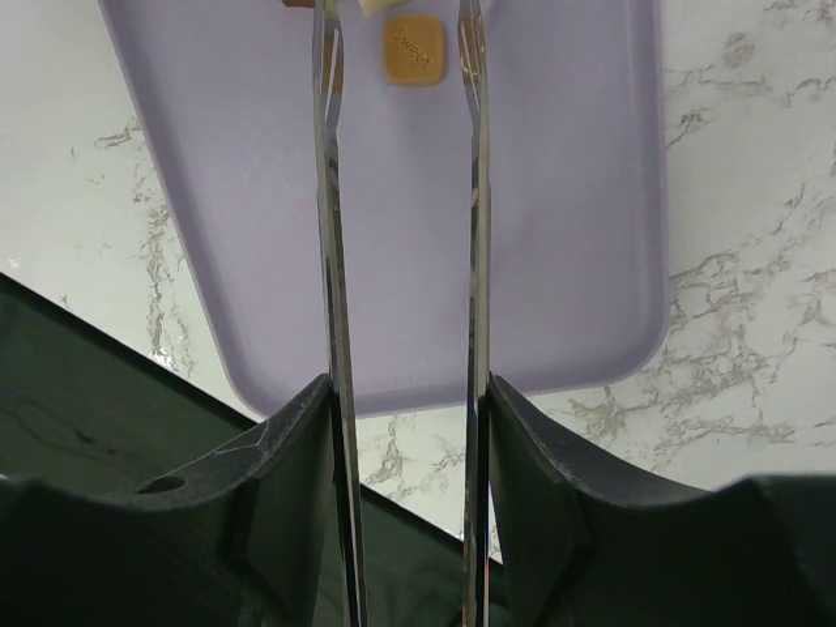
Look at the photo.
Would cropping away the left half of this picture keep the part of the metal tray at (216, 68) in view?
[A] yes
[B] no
B
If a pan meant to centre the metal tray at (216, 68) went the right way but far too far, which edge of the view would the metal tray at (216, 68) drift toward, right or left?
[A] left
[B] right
B
